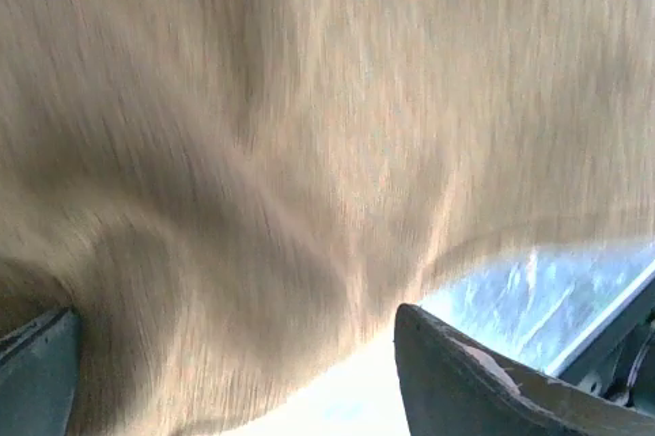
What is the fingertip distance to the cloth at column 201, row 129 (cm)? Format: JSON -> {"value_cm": 5}
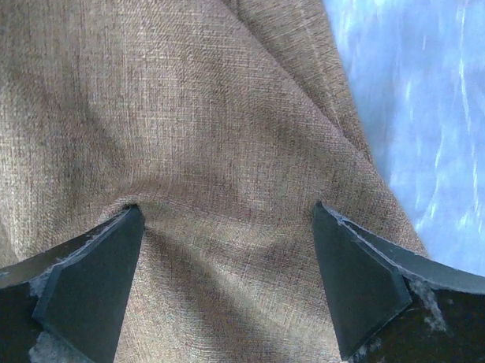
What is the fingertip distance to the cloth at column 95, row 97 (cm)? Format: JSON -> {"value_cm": 7}
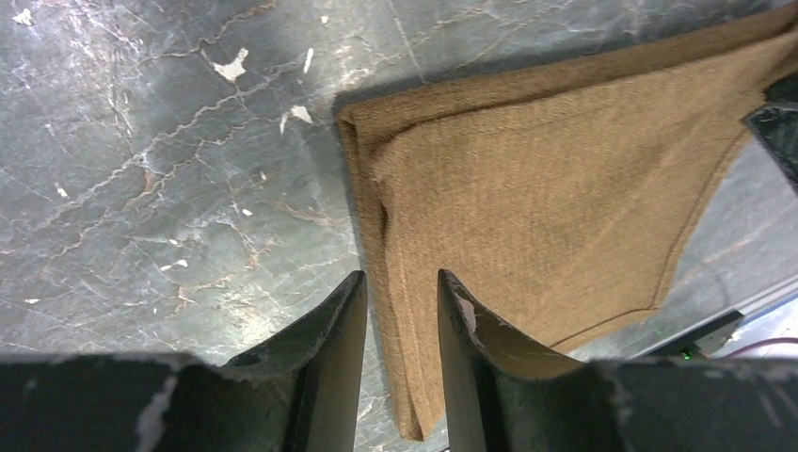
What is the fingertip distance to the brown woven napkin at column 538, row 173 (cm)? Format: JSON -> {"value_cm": 9}
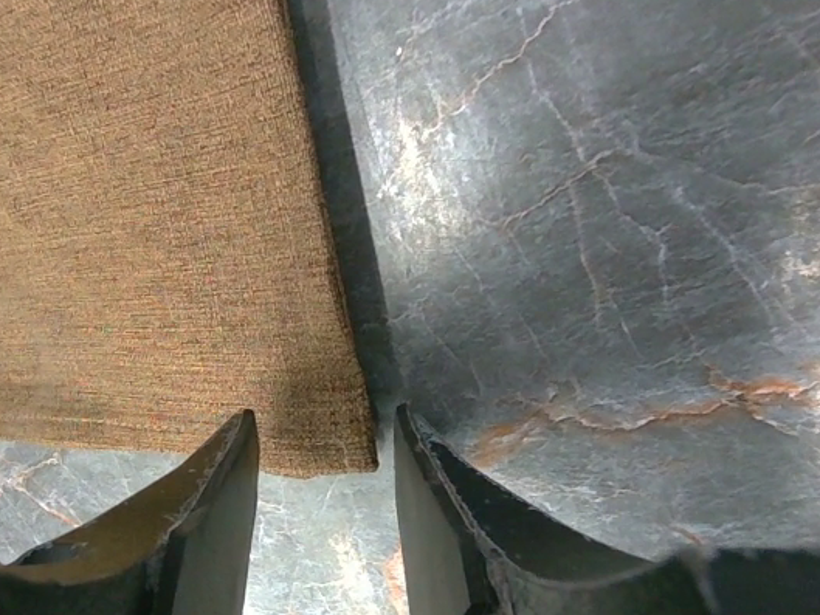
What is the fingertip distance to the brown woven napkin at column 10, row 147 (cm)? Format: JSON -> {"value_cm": 11}
